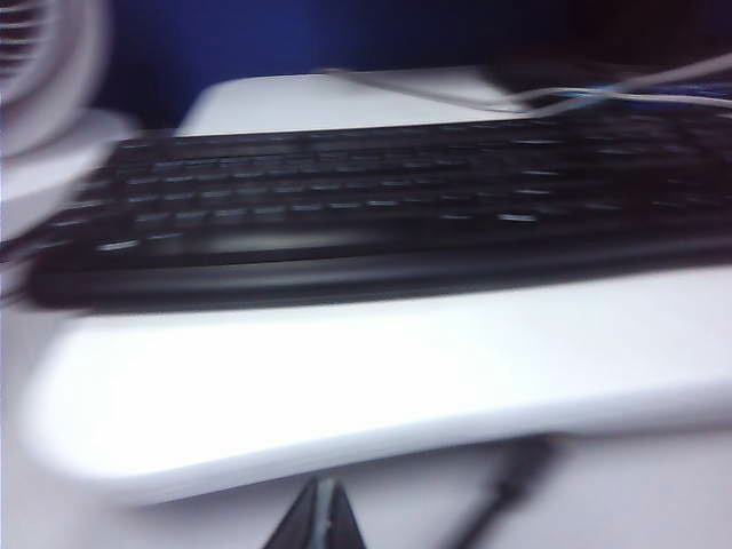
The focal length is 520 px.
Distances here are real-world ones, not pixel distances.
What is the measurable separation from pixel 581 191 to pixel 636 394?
0.113 metres

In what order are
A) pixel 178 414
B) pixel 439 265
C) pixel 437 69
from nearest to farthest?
pixel 178 414 < pixel 439 265 < pixel 437 69

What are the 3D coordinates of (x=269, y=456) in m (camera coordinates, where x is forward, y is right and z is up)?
(0.184, -0.038, -0.064)

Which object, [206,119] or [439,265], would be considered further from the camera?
[206,119]

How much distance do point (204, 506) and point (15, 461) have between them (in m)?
0.101

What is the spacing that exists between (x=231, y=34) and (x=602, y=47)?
0.363 metres

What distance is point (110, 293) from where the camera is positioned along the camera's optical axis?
0.766ft

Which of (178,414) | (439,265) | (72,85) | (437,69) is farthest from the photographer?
(437,69)

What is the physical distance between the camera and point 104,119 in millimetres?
471

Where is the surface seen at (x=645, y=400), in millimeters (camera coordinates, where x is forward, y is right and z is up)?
(197, 102, -47)

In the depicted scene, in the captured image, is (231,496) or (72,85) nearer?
(231,496)

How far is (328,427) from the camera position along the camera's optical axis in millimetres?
188

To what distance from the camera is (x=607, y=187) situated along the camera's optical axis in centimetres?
27.0

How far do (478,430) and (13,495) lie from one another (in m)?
0.205

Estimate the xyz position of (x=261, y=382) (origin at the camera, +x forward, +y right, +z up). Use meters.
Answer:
(0.206, -0.045, -0.042)

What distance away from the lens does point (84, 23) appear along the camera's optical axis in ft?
1.313

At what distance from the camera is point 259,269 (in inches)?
9.34

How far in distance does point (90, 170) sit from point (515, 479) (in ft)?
0.938

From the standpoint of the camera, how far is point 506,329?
22.2 cm

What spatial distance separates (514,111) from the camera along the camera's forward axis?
1.366 ft

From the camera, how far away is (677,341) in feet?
0.696

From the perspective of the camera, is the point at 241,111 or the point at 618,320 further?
the point at 241,111

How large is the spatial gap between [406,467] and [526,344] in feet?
0.241
